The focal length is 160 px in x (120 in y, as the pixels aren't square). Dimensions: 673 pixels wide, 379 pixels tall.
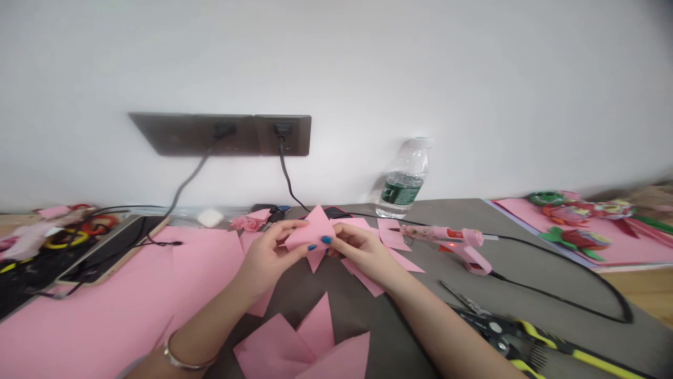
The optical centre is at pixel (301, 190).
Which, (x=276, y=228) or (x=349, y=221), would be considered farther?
(x=349, y=221)

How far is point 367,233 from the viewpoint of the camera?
0.23 metres

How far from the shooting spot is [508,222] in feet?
1.18

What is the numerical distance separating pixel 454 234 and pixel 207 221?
43.9 cm

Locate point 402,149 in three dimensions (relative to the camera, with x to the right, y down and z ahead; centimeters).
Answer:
(18.2, -9.7, 29.5)

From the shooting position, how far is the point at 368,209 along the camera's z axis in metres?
0.41

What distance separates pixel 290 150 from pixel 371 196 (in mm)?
262

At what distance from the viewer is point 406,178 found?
30.8 cm

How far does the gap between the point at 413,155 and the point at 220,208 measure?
0.44 meters

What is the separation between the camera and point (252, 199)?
41.0 centimetres

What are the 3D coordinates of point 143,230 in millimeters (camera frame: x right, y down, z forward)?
(-386, 129, 401)

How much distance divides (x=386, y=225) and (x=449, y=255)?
110mm

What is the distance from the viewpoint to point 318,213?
0.27 metres

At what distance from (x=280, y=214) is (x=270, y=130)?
23.3 cm

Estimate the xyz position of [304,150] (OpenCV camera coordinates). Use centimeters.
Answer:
(0.6, -9.2, 28.2)

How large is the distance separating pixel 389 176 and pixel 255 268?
12.11 inches

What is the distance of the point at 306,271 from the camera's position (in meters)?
0.26

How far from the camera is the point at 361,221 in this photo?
13.72 inches

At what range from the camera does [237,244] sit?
29.7 centimetres
